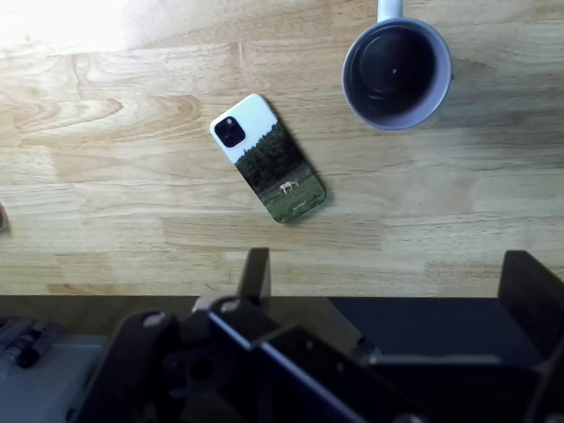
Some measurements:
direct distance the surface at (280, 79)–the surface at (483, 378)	17 inches.
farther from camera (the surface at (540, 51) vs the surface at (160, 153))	The surface at (160, 153).
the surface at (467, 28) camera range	17 inches.
